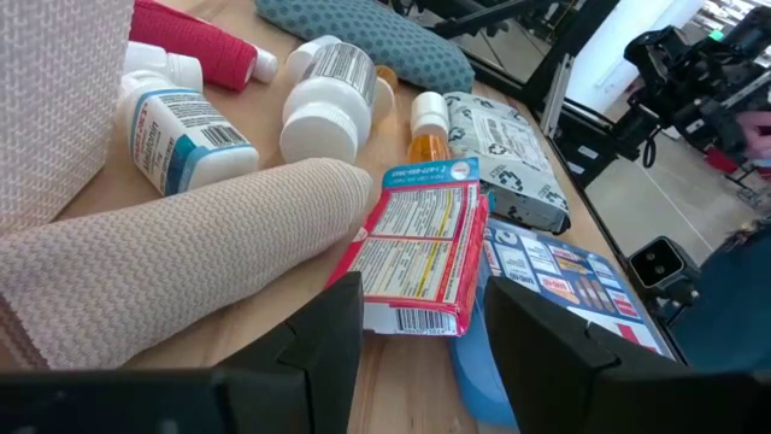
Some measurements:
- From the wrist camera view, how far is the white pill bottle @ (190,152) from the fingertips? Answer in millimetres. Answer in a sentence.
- Measured from the fingertips, the white pill bottle @ (190,152) is 141mm away.
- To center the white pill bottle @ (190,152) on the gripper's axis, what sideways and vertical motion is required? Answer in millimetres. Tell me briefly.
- Go 106mm left and 23mm up.
